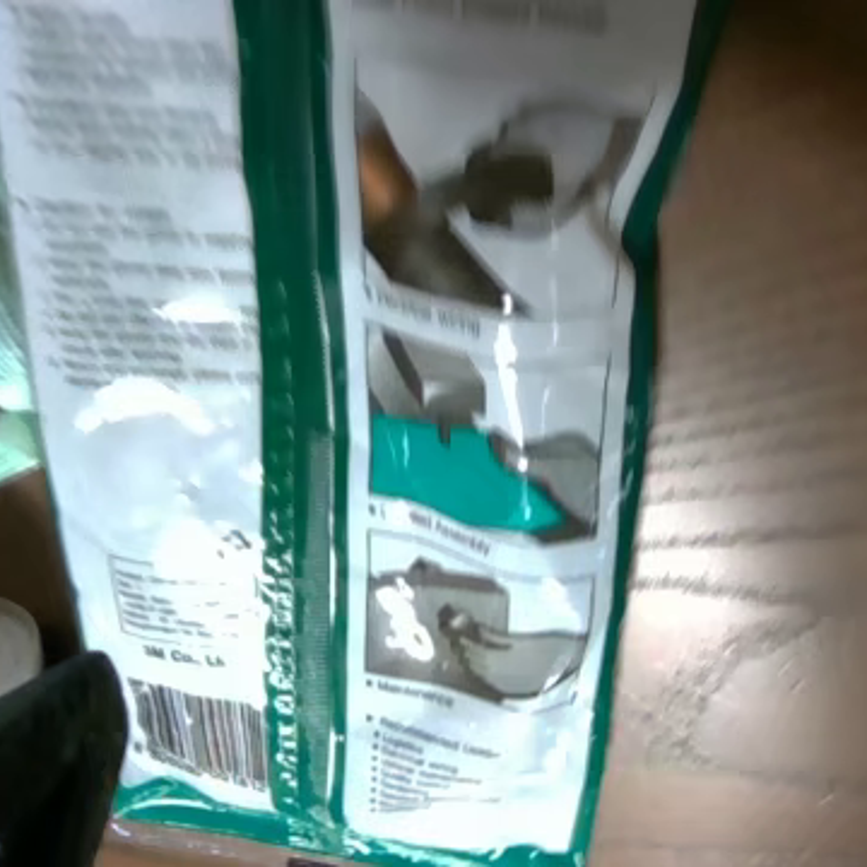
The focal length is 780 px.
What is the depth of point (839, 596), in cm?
16.3
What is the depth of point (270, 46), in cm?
13.5
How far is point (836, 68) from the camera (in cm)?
12.8
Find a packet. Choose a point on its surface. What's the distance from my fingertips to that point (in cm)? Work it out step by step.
Where the fingertips would meet: at (499, 717), depth: about 9.5 cm
Packet: at (345, 417), depth: about 15.4 cm
Ahead = object depth - fingertip depth = 15.4 - 9.5 = 5.9 cm
Right of the fingertips: about -3.0 cm
Down from the fingertips: about -3.7 cm
Straight-line distance = sqrt(ahead^2 + right^2 + down^2) = sqrt(5.9^2 + (-3.0)^2 + (-3.7)^2) = 7.6 cm
